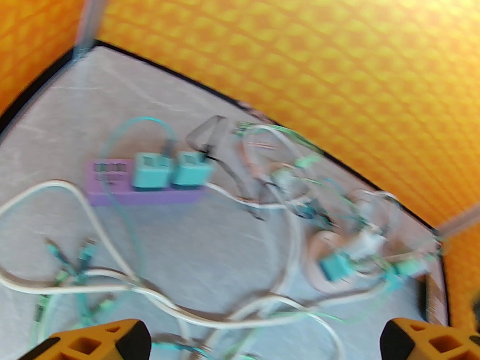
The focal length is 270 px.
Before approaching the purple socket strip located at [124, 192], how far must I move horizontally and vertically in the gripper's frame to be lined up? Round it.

left by 14 centimetres; down by 4 centimetres

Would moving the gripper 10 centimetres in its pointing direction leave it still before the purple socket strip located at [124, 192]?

yes

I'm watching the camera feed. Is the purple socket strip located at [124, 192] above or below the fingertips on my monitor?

above

